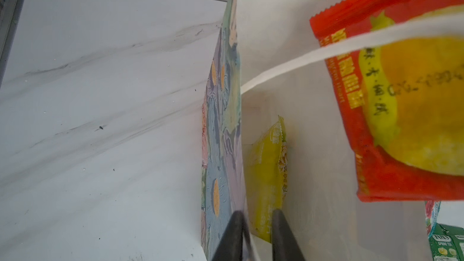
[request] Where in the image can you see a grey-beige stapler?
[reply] Grey-beige stapler not visible.
